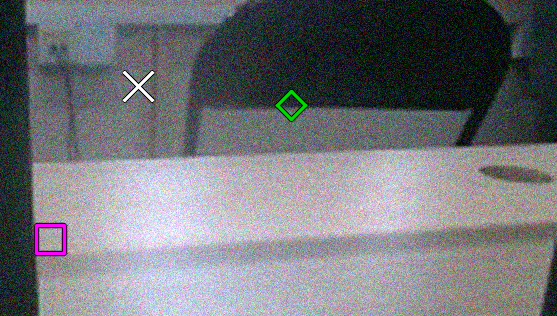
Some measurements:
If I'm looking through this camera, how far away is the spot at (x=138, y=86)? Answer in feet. The distance from the camera to the spot at (x=138, y=86) is 5.1 feet.
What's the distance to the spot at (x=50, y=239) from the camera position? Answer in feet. Relative to the camera, the spot at (x=50, y=239) sits at a depth of 1.2 feet.
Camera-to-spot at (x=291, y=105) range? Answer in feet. The spot at (x=291, y=105) lies at roughly 3.4 feet from the camera.
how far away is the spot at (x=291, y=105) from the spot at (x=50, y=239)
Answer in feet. The estimated distance from the spot at (x=291, y=105) to the spot at (x=50, y=239) is 2.3 feet.
